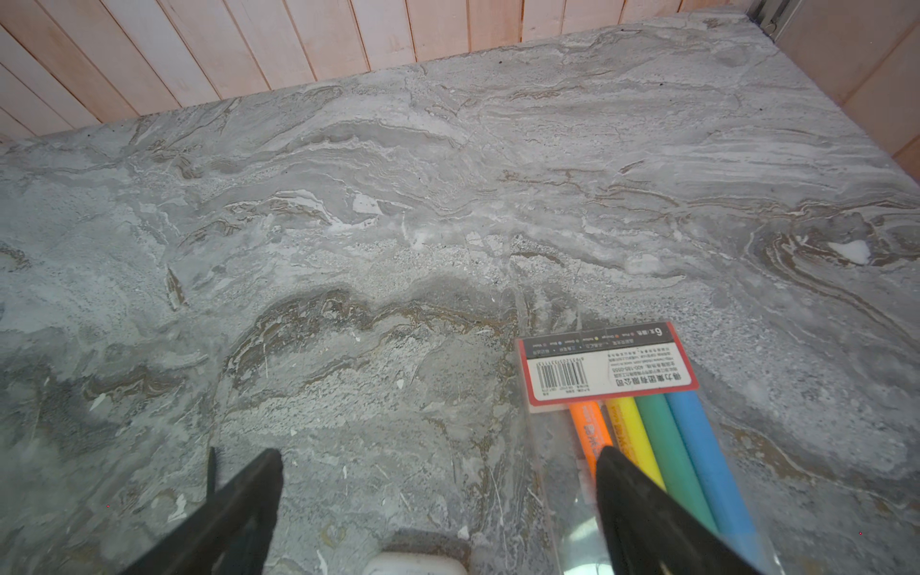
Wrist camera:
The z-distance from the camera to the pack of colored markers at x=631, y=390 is 17.9 cm.
